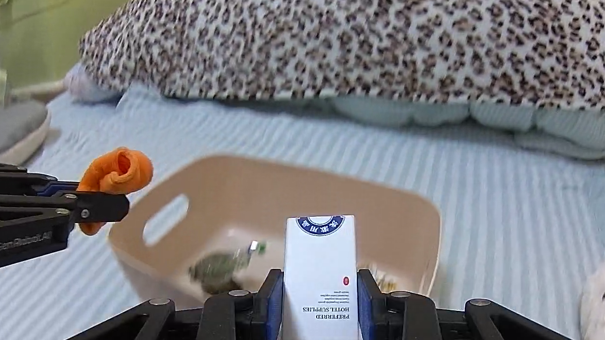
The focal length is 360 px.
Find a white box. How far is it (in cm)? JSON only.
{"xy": [321, 278], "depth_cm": 12.7}
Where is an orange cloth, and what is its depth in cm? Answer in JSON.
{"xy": [117, 172], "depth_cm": 18.9}
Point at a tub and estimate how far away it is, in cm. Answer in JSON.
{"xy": [274, 178], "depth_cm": 42.5}
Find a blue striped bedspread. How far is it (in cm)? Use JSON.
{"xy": [517, 205], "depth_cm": 51.0}
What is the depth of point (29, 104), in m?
0.68
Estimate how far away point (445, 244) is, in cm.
45.1
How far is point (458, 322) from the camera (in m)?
0.09
